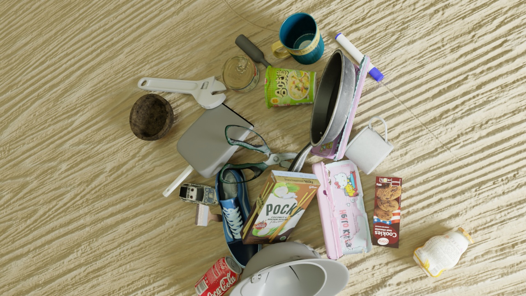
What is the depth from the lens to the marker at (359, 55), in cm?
84.1
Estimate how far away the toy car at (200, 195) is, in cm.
92.3
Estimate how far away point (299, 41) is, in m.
0.81
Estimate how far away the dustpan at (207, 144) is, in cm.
89.3
